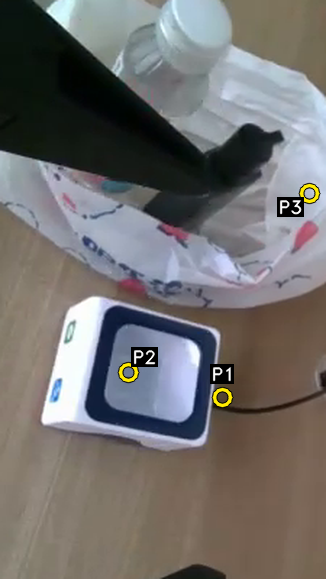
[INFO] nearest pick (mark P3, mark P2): Mark P2.
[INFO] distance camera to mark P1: 42 cm.
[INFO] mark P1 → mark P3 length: 21 cm.
